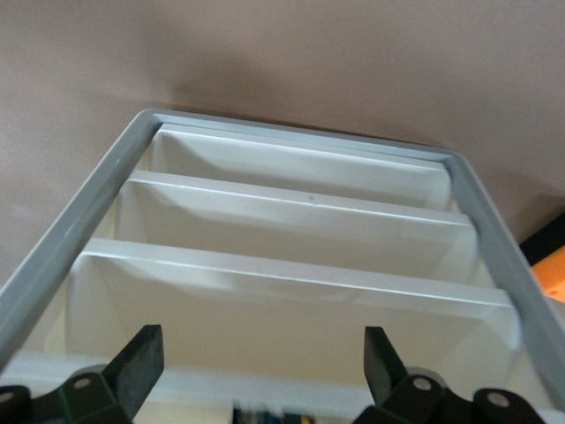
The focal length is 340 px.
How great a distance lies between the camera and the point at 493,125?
0.938ft

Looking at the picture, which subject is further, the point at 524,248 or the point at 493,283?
the point at 524,248

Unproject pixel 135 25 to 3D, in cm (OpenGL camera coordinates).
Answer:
(-11.5, 14.7, -26.1)

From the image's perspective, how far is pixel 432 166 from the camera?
295mm

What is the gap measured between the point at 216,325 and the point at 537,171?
1.018 feet

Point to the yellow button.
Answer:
[306,420]

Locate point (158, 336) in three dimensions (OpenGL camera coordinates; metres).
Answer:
(-0.054, -0.052, -0.145)

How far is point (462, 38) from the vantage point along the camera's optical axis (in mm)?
245

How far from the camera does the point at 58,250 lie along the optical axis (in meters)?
0.181

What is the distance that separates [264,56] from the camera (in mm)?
268

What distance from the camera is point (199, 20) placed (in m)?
0.254

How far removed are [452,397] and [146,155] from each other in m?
0.255

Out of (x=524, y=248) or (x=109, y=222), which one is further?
(x=524, y=248)

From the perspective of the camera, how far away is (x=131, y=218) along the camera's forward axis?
0.242m

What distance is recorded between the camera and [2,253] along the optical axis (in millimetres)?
487

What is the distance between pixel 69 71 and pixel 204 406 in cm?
29.4

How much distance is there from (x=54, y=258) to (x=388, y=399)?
0.174 metres

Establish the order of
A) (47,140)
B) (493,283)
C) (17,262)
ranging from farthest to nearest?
(17,262) > (47,140) > (493,283)
